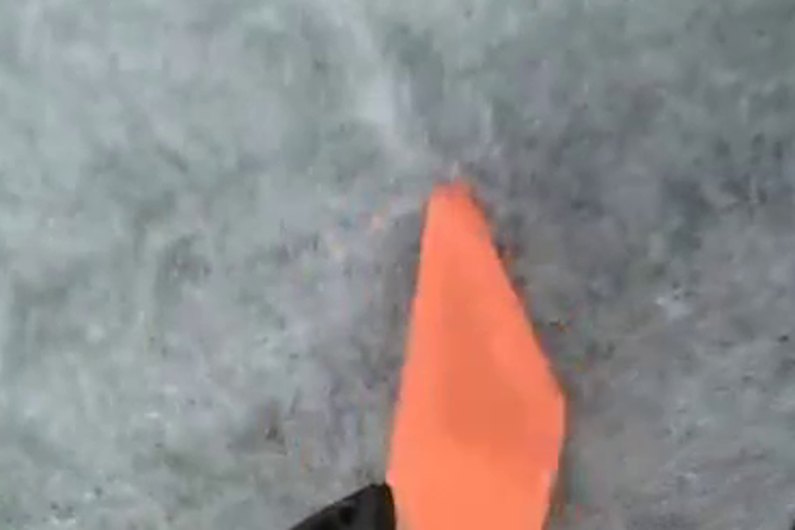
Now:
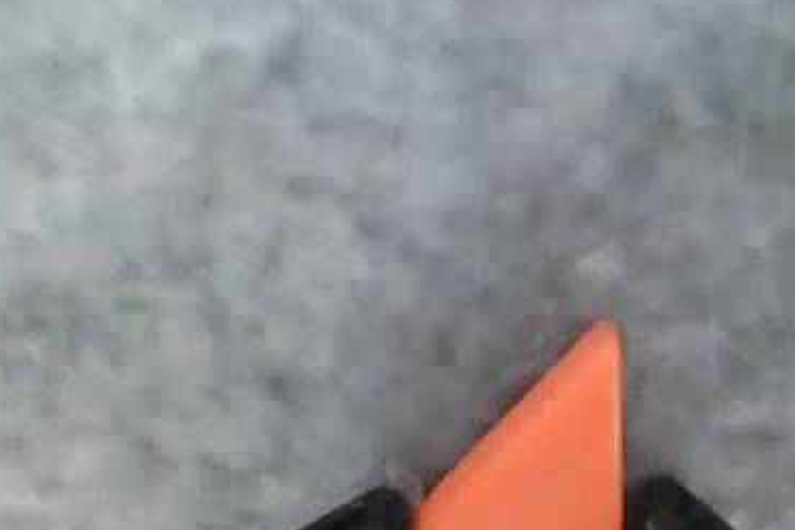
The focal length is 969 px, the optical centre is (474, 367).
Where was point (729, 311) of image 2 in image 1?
[773, 329]
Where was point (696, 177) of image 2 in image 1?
[730, 241]
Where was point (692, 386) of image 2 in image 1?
[759, 390]
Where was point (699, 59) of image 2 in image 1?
[715, 163]
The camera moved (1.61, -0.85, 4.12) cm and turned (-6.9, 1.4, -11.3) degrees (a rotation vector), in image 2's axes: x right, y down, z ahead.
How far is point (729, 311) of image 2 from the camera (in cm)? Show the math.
Match in image 1: (773, 329)
Lens distortion: small
With the camera's turn undone = (773, 329) rotated by (6.9, -1.4, 11.3) degrees = (763, 270)
Disparity in y = 270 - 311 = -41 px
Pixels from centre = 270 - 367 = -97 px
Depth = (focal length × move down - pixels from centre × move ahead) / disparity = (969 × (-0.85) - (-97) × 4.12) / (-41) = (-823.65 - (-399.64)) / (-41) = -424.01 / (-41) = 10.3 cm
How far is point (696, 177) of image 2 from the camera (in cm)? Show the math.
Match in image 1: (730, 241)
Lens distortion: small
With the camera's turn undone = (730, 241) rotated by (6.9, -1.4, 11.3) degrees = (741, 173)
Disparity in x = 741 - 696 = 45 px
Pixels from centre = 741 - 474 = 267 px
Depth = (focal length × move right - pixels from centre × move ahead) / disparity = (969 × 1.61 - 267 × 4.12) / 45 = (1560.09 - 1100.04) / 45 = 460.05 / 45 = 10.2 cm
